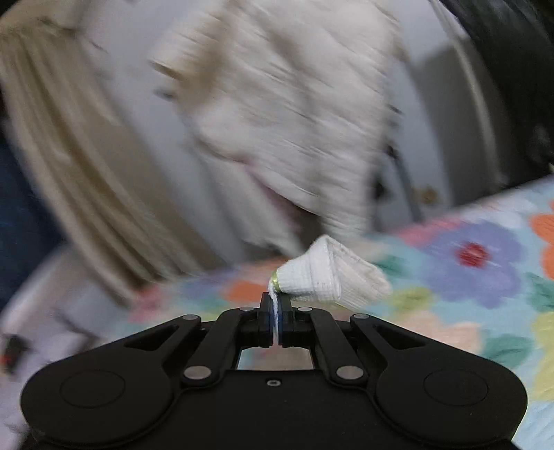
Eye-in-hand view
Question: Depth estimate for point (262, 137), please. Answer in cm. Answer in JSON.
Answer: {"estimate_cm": 58.8}

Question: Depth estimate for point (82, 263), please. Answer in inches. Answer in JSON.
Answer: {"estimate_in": 40.6}

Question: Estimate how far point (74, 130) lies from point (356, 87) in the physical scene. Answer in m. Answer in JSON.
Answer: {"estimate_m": 1.184}

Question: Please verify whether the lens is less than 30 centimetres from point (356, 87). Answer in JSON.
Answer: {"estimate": false}

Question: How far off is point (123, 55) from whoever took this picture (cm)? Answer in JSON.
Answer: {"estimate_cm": 91.8}

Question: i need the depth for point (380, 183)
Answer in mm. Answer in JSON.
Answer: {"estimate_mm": 612}

